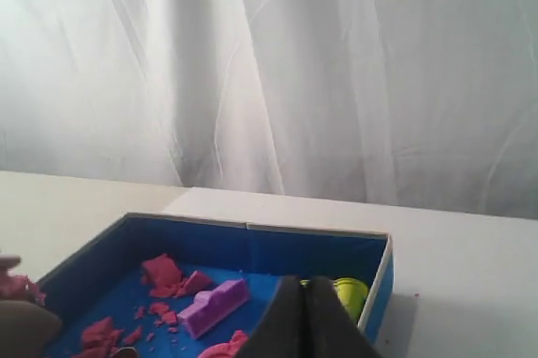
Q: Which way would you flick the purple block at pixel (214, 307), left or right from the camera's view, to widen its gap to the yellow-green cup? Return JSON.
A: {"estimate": "left"}
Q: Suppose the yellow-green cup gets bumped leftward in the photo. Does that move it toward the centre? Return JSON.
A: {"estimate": "yes"}
